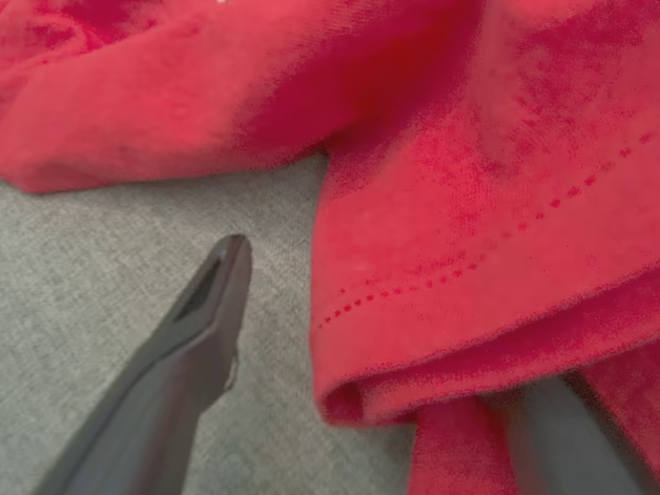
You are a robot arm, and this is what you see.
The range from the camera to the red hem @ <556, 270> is 6.6 cm.
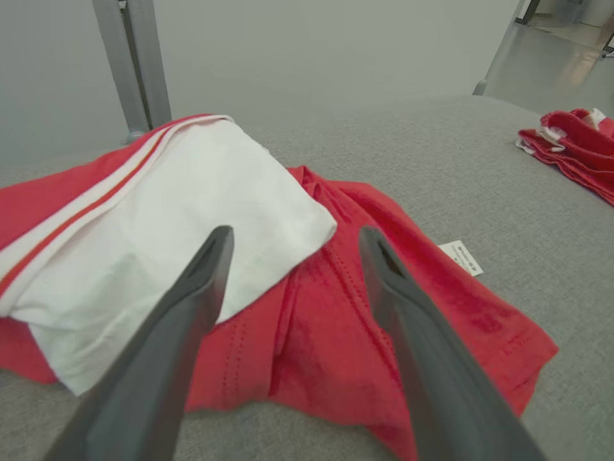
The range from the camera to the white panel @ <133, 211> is 13.0 cm.
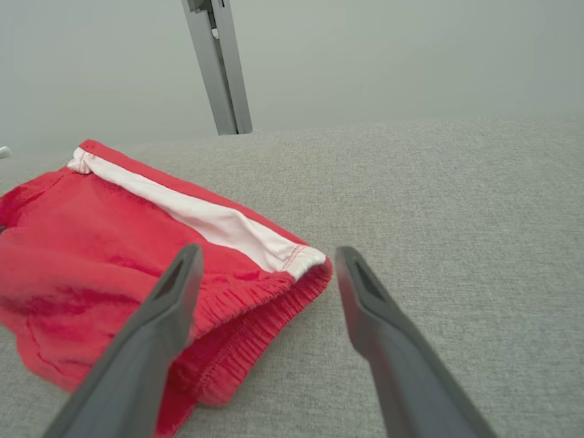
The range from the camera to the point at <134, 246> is 22.0 cm.
